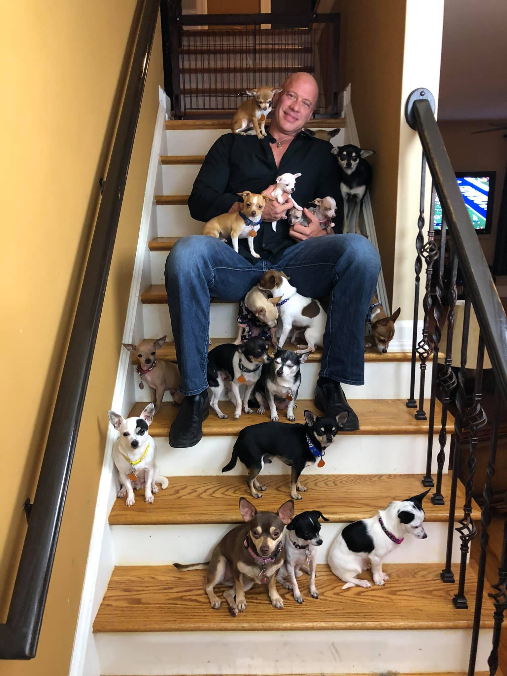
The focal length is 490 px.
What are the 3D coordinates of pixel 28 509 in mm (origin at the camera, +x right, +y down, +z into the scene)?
(-485, 368, 1057)

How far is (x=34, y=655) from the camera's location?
0.89m

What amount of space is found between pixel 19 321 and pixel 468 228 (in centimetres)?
118

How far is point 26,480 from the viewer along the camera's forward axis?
1066 mm

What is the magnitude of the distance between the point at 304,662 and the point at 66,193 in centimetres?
151

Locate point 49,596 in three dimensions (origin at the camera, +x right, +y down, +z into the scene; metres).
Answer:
(-0.49, 0.62, 1.17)

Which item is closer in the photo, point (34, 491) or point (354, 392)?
point (34, 491)

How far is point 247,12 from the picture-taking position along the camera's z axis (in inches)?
206

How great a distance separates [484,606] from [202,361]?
3.74 feet

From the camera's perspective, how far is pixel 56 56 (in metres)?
1.30

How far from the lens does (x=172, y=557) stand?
1.62 metres

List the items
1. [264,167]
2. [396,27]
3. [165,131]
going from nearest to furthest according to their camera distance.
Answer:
[396,27] → [264,167] → [165,131]

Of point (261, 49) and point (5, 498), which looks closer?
point (5, 498)

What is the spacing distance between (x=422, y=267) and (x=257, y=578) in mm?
1322

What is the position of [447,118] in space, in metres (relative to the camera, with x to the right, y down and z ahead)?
(2.56, -2.89, 6.47)

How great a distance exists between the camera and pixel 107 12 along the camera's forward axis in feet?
5.87

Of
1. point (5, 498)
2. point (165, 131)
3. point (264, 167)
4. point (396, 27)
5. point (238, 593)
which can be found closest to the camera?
point (5, 498)

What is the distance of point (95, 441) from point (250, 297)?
78cm

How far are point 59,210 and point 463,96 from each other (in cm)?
506

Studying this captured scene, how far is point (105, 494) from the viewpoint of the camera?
157 centimetres

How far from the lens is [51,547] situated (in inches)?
39.4

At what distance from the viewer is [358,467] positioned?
1.79 metres

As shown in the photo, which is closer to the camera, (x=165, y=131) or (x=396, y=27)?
(x=396, y=27)
